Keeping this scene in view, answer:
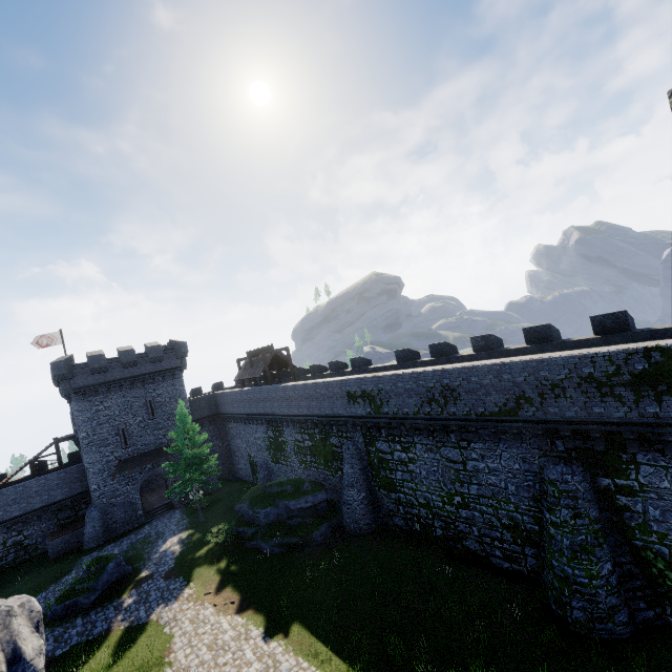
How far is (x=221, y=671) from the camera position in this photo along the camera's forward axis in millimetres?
14344

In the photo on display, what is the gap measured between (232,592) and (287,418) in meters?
12.7

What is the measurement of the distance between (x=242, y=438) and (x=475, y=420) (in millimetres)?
29467

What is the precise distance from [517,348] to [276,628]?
18473 mm

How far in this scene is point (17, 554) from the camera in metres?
29.9

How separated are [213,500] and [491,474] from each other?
28294 mm

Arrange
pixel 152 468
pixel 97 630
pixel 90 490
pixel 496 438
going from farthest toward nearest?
1. pixel 152 468
2. pixel 90 490
3. pixel 97 630
4. pixel 496 438

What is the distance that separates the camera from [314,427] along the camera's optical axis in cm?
2717

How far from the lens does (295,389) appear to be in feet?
90.7

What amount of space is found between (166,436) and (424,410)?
29423 millimetres

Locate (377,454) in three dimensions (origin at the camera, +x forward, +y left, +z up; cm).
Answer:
(2234, -276, -786)

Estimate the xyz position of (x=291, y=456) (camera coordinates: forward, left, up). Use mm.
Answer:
(30875, 4101, -11047)

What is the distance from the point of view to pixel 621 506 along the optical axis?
12812mm

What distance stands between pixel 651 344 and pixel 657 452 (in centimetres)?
389

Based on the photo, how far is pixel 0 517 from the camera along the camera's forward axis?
96.1 ft

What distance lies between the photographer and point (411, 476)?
20.4 metres

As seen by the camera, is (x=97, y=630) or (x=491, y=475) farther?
(x=97, y=630)

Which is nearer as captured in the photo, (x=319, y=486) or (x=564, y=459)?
(x=564, y=459)

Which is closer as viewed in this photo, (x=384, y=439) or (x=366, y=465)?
(x=384, y=439)

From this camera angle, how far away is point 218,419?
42125 mm

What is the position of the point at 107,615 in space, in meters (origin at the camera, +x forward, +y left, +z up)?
(19.70, 13.39, -16.41)

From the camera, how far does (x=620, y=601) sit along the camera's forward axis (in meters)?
12.3

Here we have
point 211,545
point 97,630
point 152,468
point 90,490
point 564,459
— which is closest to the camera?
point 564,459
